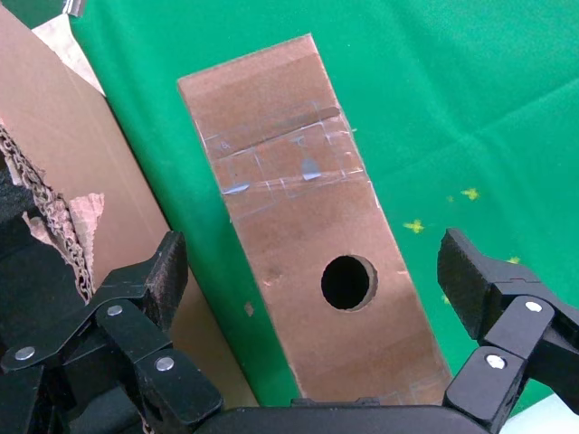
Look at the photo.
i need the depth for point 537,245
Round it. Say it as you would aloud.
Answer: Forty centimetres
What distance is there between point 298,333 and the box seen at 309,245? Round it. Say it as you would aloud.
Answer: Three centimetres
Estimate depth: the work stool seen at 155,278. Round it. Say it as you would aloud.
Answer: Not visible
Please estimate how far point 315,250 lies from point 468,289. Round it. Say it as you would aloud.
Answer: Five centimetres
